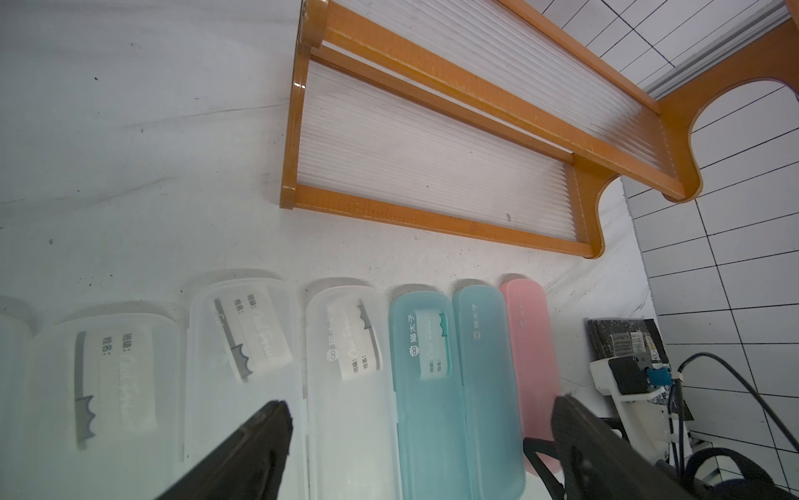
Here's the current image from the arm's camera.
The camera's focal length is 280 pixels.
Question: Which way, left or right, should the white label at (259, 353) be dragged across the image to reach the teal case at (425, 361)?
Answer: right

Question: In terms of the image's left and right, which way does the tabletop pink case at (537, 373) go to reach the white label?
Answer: left

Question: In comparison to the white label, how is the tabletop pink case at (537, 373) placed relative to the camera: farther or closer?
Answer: farther

